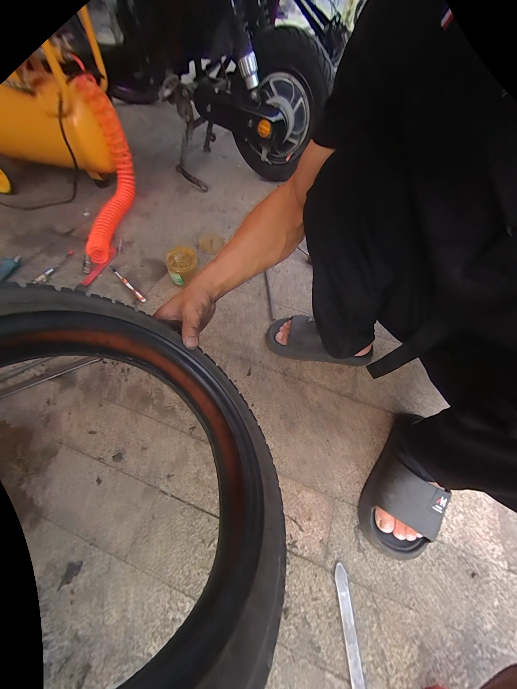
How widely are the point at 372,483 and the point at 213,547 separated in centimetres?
30.1

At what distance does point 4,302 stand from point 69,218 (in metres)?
0.777

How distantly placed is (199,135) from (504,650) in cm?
177.6

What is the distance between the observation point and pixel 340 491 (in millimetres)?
432

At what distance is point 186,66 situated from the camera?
940mm

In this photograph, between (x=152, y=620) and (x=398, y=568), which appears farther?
(x=398, y=568)

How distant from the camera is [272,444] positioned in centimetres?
46.6

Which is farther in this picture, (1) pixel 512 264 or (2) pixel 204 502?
(2) pixel 204 502

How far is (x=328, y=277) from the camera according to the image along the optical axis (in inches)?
12.02

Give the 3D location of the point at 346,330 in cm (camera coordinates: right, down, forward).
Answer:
(16.5, -2.6, 43.2)

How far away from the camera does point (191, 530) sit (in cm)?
38.8

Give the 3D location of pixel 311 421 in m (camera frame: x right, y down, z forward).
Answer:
(0.114, 0.166, 0.496)

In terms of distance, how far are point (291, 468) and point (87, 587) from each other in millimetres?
358

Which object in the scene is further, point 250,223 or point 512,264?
point 250,223

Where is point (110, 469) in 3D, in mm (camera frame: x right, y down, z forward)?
(-272, 230, 424)

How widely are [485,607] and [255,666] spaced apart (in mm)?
471

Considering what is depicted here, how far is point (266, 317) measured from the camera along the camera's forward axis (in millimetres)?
631

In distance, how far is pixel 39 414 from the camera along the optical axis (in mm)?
458

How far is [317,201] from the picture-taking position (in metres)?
0.263

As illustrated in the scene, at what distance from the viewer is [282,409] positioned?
505 mm

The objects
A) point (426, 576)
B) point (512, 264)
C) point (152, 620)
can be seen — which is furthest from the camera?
point (426, 576)

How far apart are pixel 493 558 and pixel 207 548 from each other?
0.484m

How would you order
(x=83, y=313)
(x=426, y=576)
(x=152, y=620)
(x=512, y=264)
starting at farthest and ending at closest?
(x=426, y=576)
(x=152, y=620)
(x=83, y=313)
(x=512, y=264)
